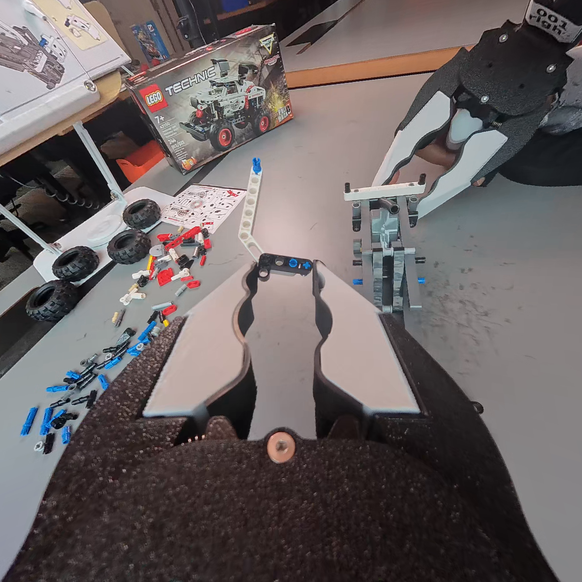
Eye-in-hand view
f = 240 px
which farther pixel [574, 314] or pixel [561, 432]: pixel [574, 314]
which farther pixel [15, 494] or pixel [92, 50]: pixel [92, 50]
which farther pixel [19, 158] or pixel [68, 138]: pixel [68, 138]
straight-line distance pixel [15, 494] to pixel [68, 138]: 192.3 cm
